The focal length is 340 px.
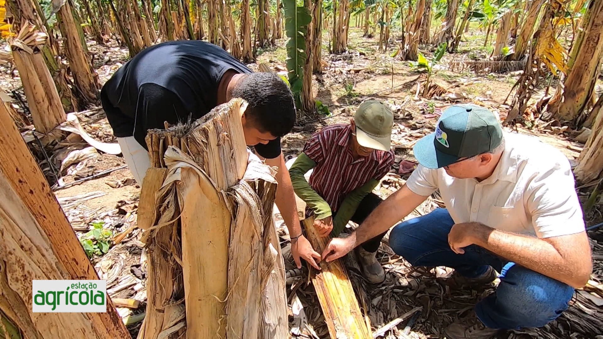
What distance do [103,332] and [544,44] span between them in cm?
519

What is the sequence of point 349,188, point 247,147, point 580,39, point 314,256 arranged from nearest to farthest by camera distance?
point 247,147 → point 314,256 → point 349,188 → point 580,39

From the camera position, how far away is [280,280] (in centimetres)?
159

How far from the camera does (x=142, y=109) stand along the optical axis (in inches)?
64.7

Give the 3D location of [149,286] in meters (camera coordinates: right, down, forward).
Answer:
(-0.59, 0.45, 1.30)

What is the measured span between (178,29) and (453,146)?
883 centimetres

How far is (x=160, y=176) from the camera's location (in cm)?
107

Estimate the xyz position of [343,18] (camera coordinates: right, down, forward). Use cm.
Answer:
(120, -439, 972)

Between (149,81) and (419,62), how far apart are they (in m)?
5.21

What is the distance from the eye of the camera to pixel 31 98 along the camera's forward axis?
3.68m

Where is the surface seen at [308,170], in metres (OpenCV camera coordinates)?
(0.05, 0.01, 2.42)

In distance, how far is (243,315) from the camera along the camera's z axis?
51.8 inches

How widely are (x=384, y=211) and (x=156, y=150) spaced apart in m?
1.49

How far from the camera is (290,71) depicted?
459cm

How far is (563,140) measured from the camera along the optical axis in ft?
14.4

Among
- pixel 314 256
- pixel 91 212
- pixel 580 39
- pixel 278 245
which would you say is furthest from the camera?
pixel 580 39

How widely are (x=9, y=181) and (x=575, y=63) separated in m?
5.86

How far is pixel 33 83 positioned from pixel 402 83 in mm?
6247

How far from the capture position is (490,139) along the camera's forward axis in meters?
1.58

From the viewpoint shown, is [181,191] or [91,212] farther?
[91,212]

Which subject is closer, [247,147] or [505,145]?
[247,147]

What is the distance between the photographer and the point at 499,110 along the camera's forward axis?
207 inches

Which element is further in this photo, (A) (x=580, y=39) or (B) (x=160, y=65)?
(A) (x=580, y=39)
